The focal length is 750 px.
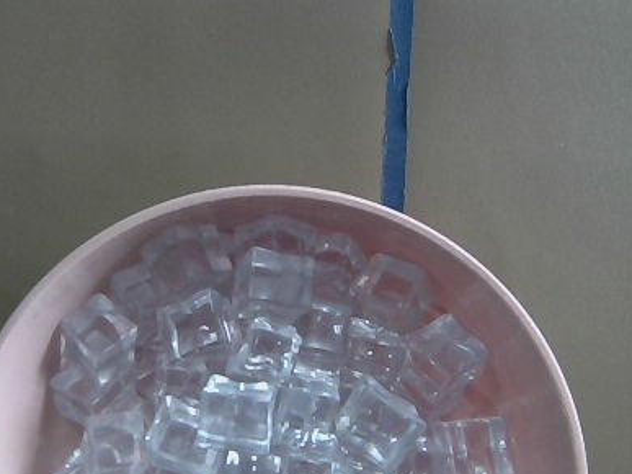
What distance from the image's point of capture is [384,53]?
33.0 centimetres

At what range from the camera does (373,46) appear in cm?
32.9

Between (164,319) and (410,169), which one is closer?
(164,319)

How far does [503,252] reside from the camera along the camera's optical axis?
0.340 meters

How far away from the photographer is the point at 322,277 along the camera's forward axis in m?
0.288

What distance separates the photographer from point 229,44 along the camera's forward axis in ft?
1.074

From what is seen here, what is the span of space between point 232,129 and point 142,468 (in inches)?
5.68

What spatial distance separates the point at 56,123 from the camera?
32.8 centimetres

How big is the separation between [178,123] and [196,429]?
0.438ft

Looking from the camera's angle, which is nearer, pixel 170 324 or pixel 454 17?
pixel 170 324

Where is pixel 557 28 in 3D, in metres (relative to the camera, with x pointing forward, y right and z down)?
(0.331, 0.105, -0.091)

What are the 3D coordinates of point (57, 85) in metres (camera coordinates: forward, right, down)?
(0.326, -0.114, -0.067)

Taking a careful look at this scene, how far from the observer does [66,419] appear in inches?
11.72

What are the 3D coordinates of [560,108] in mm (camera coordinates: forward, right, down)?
(335, 107, -56)

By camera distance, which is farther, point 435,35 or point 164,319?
point 435,35

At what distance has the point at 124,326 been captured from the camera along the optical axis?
28.1 centimetres

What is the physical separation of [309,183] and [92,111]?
102 millimetres

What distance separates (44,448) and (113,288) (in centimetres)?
6.9

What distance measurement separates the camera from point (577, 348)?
0.344 m

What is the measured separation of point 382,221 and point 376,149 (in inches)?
3.78

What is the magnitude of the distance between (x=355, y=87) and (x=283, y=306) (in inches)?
4.36
